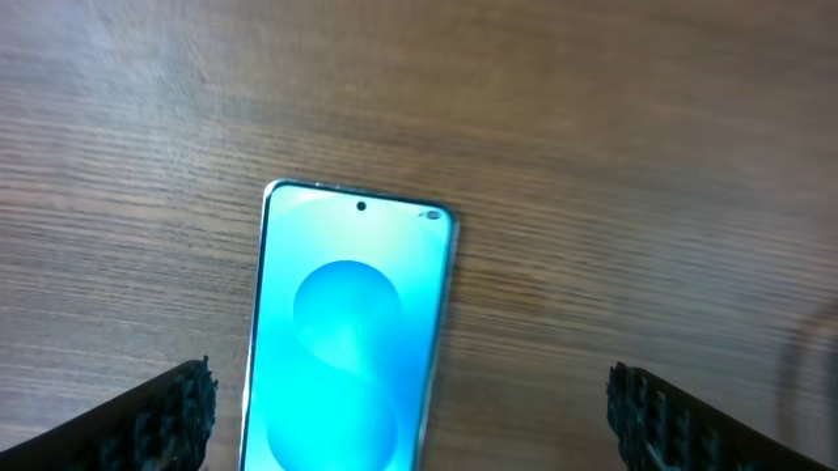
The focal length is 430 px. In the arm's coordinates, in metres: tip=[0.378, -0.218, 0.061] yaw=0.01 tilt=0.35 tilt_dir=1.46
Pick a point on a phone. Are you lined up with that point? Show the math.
Phone: at (356, 253)
Spot straight below the gripper: (409, 306)
Offset right in the picture ≈ -0.020 m
Offset up in the picture ≈ 0.020 m
Picture right, in the arm's axes = (cos(yaw), sin(yaw)) = (cos(0.01), sin(0.01)) = (1.000, 0.010)
Picture up, in the arm's axes = (-sin(yaw), cos(yaw)) = (-0.010, 1.000)
Move = offset right * picture right + offset up * picture up = -0.020 * (1.000, 0.010) + 0.020 * (-0.010, 1.000) = (-0.020, 0.020) m
New position = tip + move = (0.378, -0.218) + (-0.020, 0.020) = (0.358, -0.198) m
Distance to move = sqrt((-0.020)^2 + 0.020^2) = 0.028 m
Lined up (within 0.02 m)? 0.028 >= 0.02, so no
